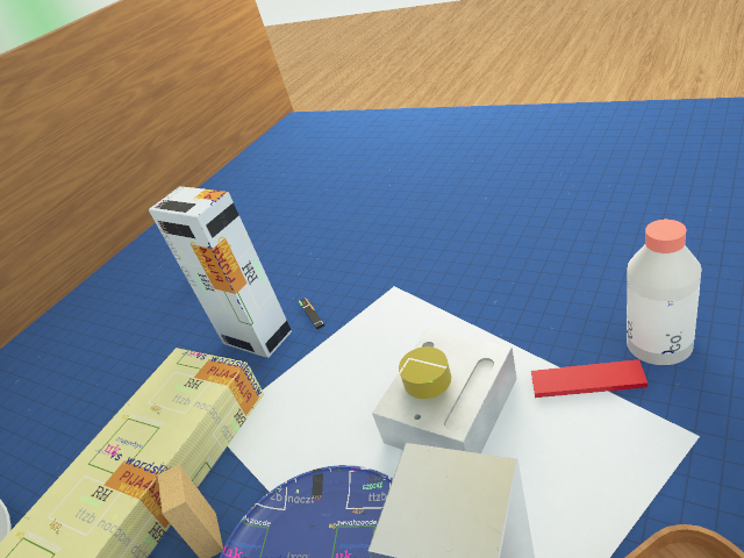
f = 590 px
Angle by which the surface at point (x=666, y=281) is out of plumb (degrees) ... 31°
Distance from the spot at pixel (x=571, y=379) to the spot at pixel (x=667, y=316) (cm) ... 10.0 centimeters
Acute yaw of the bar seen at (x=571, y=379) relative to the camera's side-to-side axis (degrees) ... 5°
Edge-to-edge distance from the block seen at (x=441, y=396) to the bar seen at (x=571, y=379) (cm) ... 1.4 centimeters
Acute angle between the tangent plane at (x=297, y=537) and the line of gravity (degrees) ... 90°
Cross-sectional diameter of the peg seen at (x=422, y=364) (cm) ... 4.4 centimeters
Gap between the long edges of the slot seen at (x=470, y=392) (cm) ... 1.6 centimeters
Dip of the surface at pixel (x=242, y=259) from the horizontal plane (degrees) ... 90°
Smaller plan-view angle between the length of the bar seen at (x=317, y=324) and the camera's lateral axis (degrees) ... 64°
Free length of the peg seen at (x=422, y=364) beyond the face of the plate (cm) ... 2.0 centimeters
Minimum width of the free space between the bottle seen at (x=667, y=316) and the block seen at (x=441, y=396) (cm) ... 10.9 centimeters
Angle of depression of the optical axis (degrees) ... 36°
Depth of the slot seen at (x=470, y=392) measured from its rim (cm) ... 0.3 centimeters
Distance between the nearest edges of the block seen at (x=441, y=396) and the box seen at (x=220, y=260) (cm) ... 18.9 centimeters
